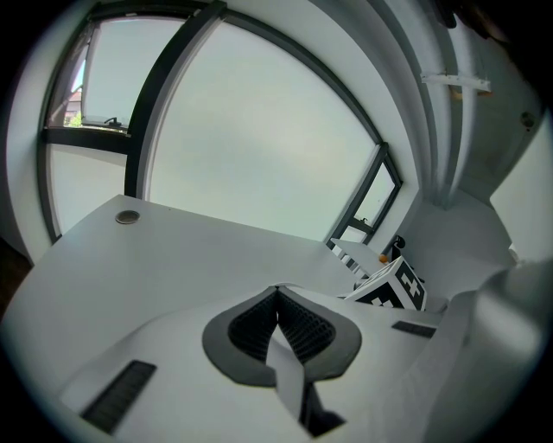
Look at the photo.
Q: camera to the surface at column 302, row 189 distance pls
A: 36.4 inches
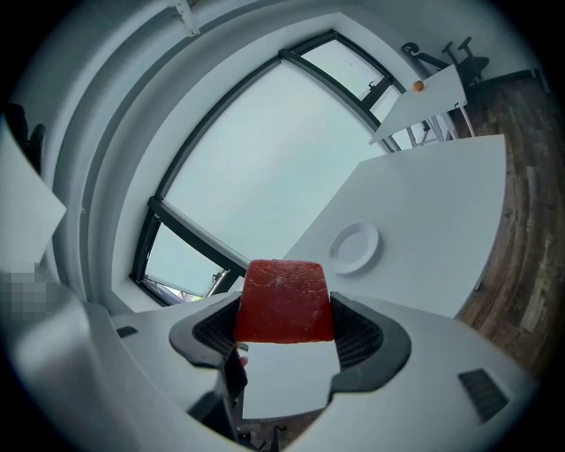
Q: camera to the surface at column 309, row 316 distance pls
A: 3.3 inches
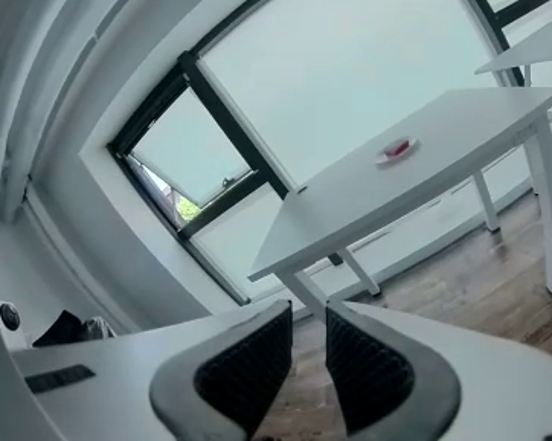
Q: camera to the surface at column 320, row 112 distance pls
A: 47.2 inches
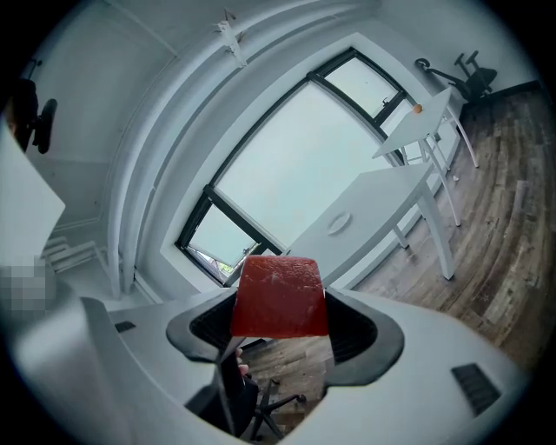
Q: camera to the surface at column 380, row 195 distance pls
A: 17.5 inches
